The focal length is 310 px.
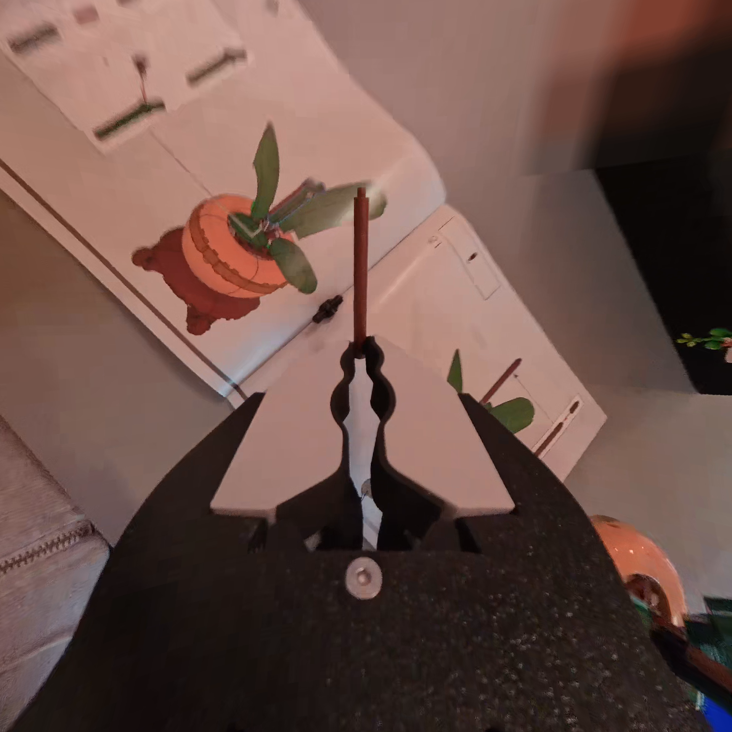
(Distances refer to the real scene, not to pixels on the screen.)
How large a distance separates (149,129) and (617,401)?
13.37 inches

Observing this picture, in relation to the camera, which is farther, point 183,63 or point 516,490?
point 183,63

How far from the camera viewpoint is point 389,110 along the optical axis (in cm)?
18.8

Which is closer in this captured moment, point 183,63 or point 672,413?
point 183,63

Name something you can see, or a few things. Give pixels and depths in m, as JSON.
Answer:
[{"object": "grey cloth", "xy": [39, 515], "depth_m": 0.159}, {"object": "thin brown Lego rod", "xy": [360, 269], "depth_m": 0.122}, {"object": "open instruction booklet", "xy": [366, 137], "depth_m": 0.179}]

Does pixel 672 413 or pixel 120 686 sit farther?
pixel 672 413

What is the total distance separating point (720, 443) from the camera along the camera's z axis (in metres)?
0.264

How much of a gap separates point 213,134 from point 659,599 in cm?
30.8

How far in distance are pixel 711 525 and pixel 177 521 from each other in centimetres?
39.3

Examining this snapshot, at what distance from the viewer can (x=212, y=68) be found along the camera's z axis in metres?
0.159

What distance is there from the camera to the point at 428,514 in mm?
66

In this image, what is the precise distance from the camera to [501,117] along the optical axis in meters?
0.211

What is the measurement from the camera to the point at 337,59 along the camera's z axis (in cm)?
17.9

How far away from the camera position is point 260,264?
159 mm

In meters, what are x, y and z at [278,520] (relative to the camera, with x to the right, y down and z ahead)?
(-0.018, 0.031, 0.062)

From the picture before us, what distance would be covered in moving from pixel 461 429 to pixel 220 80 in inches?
8.25

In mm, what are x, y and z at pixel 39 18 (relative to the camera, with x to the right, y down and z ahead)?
(-149, -158, 140)

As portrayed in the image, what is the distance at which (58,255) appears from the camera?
0.460 feet
